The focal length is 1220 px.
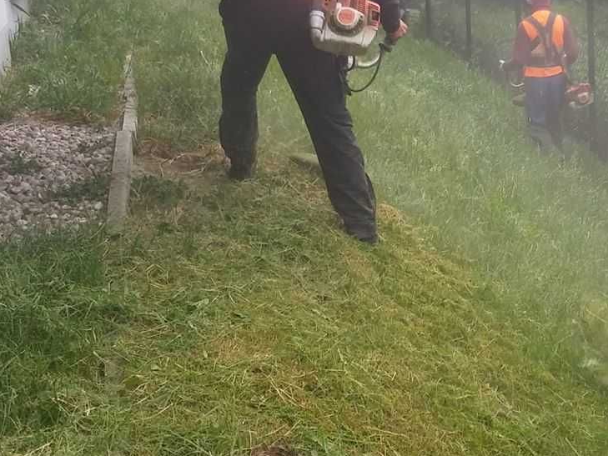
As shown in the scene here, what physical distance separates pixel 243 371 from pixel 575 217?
514cm

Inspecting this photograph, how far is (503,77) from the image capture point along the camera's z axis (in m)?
13.8

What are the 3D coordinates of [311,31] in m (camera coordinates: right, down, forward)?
(0.03, -0.83, 5.13)

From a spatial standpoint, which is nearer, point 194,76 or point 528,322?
point 528,322

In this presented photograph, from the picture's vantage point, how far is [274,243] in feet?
17.5

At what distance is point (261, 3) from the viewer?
526 centimetres

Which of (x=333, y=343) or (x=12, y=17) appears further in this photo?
(x=12, y=17)

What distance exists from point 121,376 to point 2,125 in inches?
159

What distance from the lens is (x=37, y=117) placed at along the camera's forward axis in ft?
26.0

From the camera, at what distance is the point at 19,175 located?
6.58 meters

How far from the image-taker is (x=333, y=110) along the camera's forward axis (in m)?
5.40

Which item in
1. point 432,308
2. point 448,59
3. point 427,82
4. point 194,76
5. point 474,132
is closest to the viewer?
point 432,308

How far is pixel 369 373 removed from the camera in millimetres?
4309

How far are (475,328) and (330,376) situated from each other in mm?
1190

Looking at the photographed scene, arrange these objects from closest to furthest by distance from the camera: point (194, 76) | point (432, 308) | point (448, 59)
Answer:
point (432, 308)
point (194, 76)
point (448, 59)

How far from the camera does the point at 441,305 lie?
5.31 metres

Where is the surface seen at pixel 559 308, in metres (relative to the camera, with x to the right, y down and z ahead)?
(1.24, 0.40, 5.87)

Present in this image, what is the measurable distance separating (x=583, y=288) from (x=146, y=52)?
3.96 meters

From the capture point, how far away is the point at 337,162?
5.50 m

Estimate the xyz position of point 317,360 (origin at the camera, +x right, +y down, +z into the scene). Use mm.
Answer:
(52, 458, 4299)

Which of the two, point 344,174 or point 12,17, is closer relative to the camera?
point 344,174

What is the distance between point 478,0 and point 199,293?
1065 centimetres

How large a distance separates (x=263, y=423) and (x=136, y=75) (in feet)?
15.9
